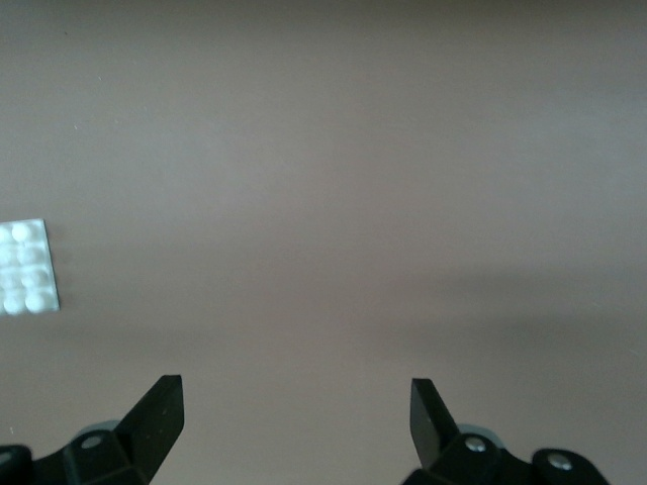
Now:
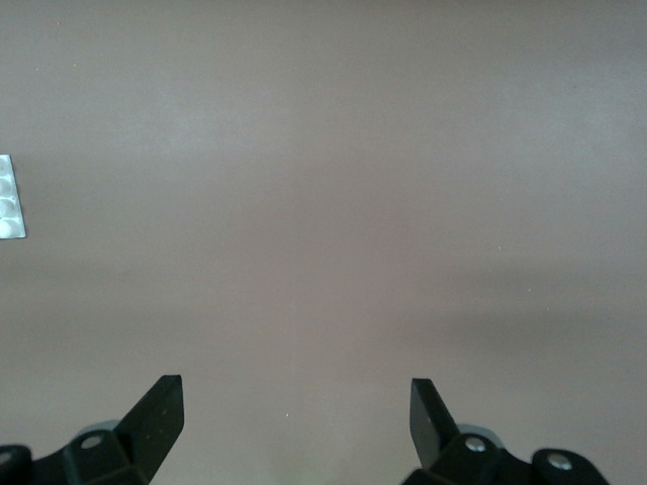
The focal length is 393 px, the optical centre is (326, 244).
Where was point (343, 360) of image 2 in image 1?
hidden
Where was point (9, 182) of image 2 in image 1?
[43, 250]
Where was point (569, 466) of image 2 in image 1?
on the gripper
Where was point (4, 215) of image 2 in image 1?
[36, 286]
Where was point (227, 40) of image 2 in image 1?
[284, 88]
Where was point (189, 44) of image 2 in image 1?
[242, 94]
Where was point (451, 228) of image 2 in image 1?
[540, 284]
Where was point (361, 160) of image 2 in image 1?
[436, 212]
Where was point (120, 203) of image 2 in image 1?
[165, 268]
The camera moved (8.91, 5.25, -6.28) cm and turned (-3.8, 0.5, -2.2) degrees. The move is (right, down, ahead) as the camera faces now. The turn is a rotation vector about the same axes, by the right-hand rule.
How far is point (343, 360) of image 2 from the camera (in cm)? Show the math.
Same point in image 1: hidden, so can't triangulate
Depth ≈ 62.0 cm
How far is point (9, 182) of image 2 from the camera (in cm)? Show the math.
Same point in image 1: (43, 250)
Lens distortion: small
Corrected for the turn = (43, 250) rotated by (3.8, -0.5, 2.2) degrees = (38, 213)
Parallax in y = 213 - 182 = 31 px
Pixels from centre = 213 - 244 = -31 px
Depth = (focal length * move down - pixels from centre * move ahead) / parallax = (393 * 5.25 - (-31) * (-6.28)) / 31 = (2063.25 - 194.68) / 31 = 1868.57 / 31 = 60.3 cm
